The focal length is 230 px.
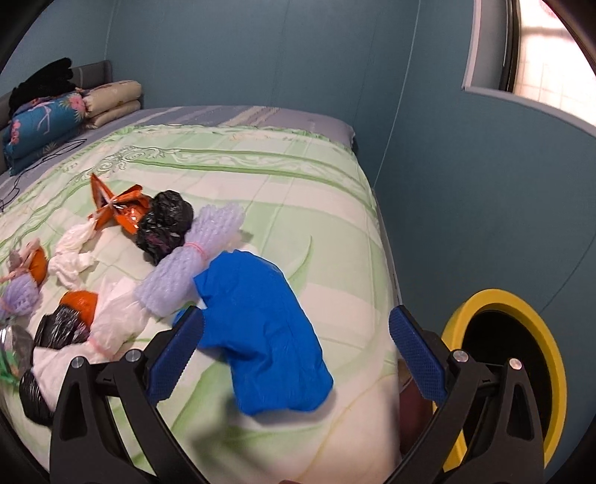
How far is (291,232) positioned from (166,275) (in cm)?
15.1

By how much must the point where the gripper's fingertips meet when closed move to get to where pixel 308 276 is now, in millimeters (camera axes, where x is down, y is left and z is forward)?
(-3, -9, 94)

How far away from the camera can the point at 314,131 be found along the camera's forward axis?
2.972 feet

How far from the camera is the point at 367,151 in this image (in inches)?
59.60

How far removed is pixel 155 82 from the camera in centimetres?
128.6

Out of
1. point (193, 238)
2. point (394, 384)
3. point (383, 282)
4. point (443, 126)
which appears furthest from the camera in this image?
point (443, 126)

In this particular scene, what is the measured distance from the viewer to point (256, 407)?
10.0 cm

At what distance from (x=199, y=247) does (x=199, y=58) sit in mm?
1808

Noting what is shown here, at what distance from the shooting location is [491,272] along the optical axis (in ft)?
1.32

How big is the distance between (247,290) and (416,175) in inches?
40.88

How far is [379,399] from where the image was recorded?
5.70 inches

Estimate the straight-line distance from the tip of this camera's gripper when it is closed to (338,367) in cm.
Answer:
7.4

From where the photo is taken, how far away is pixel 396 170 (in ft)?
4.02

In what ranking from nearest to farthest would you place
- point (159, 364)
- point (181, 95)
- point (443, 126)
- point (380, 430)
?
1. point (159, 364)
2. point (380, 430)
3. point (443, 126)
4. point (181, 95)

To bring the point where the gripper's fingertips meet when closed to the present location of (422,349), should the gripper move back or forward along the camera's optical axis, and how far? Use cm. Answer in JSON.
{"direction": "back", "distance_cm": 5.5}

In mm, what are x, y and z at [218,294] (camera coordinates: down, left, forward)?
(38, 59, 161)

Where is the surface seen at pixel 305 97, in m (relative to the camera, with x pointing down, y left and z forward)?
(-0.992, -0.053, 1.339)

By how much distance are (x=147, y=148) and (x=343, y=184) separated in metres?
0.54

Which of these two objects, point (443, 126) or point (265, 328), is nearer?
point (265, 328)

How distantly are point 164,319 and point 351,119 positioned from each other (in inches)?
63.14

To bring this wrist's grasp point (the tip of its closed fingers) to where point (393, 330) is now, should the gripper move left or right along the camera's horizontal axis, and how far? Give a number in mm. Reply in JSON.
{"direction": "right", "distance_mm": 47}

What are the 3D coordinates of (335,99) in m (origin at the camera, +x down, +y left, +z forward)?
(-0.969, -0.251, 1.318)

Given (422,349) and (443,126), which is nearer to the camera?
(422,349)

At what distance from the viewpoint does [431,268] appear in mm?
701

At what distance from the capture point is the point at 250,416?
12.0cm

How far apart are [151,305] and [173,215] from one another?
0.10 m

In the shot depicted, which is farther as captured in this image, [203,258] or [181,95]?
[181,95]
